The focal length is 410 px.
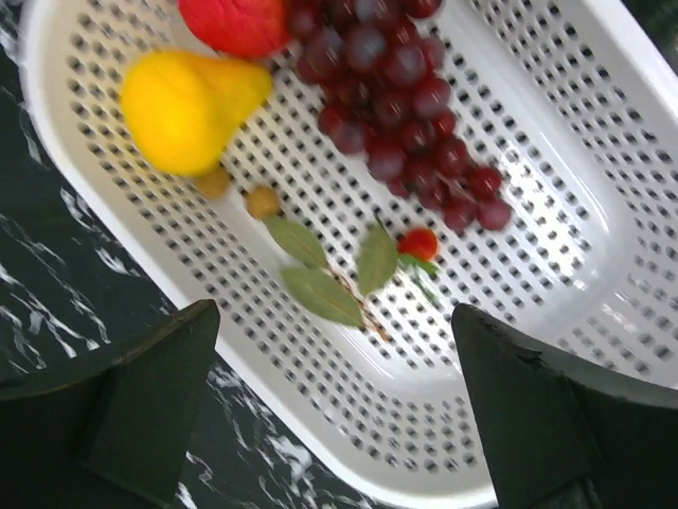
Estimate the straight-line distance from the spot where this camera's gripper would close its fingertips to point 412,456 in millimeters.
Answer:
129

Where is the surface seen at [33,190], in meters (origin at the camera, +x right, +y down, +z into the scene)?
(-0.244, -0.054, 0.324)

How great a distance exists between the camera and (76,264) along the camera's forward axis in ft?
1.105

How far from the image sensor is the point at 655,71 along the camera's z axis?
0.551ft

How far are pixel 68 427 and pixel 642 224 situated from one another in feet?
0.907

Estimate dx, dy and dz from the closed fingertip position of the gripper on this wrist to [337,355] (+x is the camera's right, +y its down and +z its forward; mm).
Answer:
(0, 46, 128)

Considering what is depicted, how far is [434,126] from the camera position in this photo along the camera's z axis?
0.755ft

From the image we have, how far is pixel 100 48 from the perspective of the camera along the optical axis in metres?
0.220

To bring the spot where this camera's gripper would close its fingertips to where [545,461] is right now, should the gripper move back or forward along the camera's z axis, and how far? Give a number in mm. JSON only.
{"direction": "back", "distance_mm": 66}

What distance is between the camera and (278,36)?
0.231 metres

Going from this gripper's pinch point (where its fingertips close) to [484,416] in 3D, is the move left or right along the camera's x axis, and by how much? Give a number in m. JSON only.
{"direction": "right", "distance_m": 0.043}

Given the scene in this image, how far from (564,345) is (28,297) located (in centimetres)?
42.1

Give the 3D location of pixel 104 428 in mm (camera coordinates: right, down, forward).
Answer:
(-45, 32, 77)

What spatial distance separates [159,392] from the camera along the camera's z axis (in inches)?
3.97

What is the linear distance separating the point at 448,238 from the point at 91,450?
231mm

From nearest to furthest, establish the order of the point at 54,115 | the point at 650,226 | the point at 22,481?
the point at 22,481 → the point at 54,115 → the point at 650,226

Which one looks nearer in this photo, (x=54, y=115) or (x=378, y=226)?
(x=54, y=115)

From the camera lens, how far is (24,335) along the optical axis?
0.369 m

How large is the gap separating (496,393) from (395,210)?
175mm

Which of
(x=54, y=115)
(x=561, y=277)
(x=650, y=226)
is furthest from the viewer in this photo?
(x=561, y=277)

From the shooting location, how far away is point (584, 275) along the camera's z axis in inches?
10.11

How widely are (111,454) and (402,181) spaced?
20.6cm

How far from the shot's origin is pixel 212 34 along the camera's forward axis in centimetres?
22.8

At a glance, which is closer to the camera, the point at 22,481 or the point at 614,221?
the point at 22,481

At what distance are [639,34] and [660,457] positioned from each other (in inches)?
7.04

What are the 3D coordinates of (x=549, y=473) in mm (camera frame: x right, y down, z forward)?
(42, 43, 82)

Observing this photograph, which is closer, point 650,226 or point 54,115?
point 54,115
